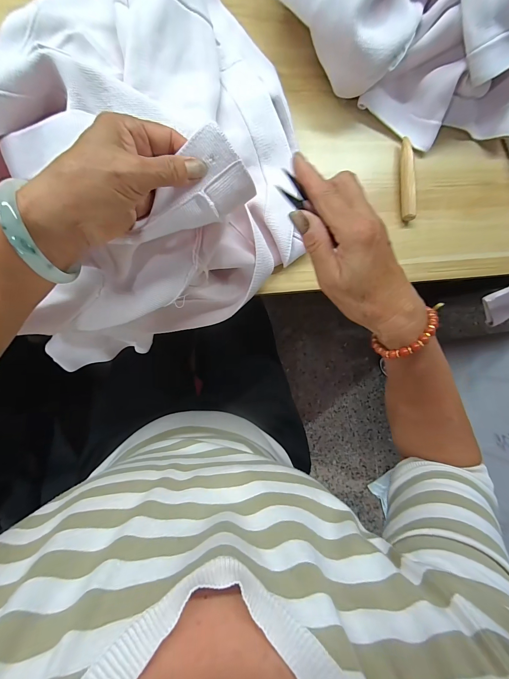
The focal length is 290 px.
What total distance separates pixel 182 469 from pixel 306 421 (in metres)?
0.95

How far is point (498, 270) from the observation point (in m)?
0.48

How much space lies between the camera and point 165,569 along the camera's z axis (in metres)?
0.17

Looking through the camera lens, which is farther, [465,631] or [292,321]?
[292,321]

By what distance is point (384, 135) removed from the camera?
0.44 meters

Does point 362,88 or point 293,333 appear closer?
point 362,88

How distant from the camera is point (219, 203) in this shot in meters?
0.25

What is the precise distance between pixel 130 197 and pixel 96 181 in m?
0.02

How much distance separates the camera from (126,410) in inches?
20.21

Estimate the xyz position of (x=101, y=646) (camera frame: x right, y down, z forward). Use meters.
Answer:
(-0.072, 0.145, 0.135)

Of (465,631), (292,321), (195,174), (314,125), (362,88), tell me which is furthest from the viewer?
(292,321)

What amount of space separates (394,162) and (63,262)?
47.6 cm

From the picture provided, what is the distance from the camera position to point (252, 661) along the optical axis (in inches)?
5.36

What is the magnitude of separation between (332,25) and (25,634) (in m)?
0.61

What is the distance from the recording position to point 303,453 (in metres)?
0.52

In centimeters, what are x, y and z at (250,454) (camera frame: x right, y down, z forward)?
(-0.5, 12.9, 32.0)

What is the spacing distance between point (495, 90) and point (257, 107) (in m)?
0.38

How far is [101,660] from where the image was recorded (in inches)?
5.12

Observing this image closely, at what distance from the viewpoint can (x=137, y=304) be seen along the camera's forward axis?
289mm

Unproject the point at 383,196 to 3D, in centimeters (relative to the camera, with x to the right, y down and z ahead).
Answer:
(20.0, -22.2, 44.3)

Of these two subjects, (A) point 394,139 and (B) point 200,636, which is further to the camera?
(A) point 394,139

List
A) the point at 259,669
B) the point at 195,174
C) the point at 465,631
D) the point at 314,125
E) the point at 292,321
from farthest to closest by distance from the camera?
the point at 292,321, the point at 314,125, the point at 195,174, the point at 465,631, the point at 259,669

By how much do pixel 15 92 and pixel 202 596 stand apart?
1.367 feet
